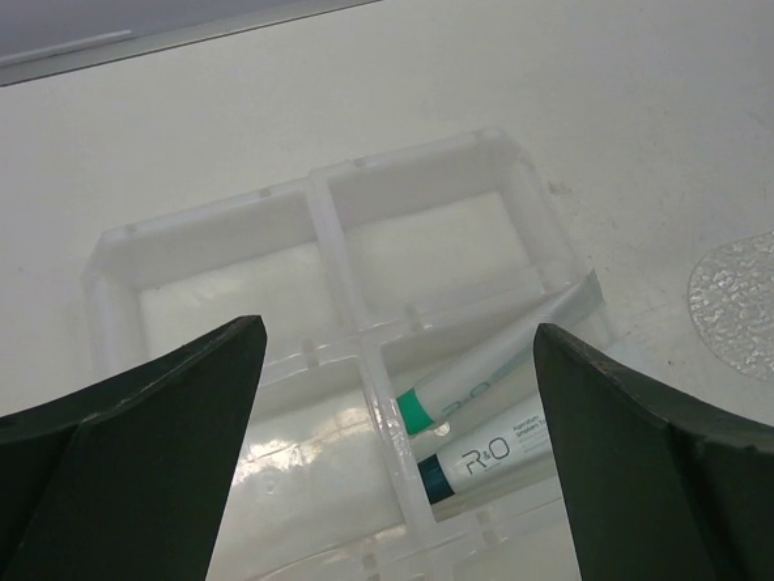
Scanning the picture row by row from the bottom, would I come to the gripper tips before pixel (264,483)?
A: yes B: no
B
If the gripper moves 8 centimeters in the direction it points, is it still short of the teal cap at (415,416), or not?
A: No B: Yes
A
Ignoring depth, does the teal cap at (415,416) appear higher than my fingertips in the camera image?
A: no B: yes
A
